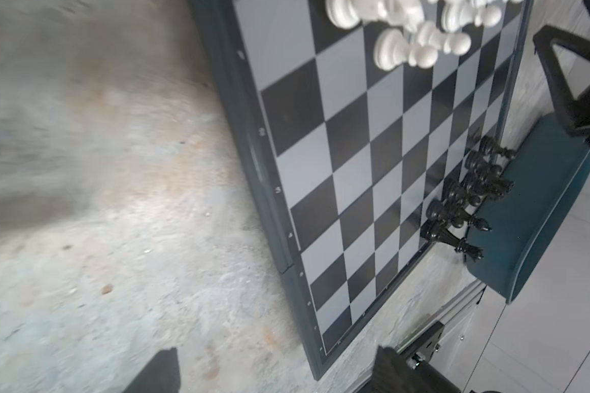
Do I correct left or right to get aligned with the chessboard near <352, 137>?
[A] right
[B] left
A
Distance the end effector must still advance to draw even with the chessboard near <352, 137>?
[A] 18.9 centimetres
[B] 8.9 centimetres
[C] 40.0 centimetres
B
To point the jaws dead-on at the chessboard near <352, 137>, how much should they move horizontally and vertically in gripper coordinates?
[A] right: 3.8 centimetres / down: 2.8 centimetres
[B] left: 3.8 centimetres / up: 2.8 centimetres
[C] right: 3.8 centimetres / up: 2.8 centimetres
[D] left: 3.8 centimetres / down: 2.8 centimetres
C
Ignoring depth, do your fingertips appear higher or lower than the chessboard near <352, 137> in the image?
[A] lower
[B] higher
A
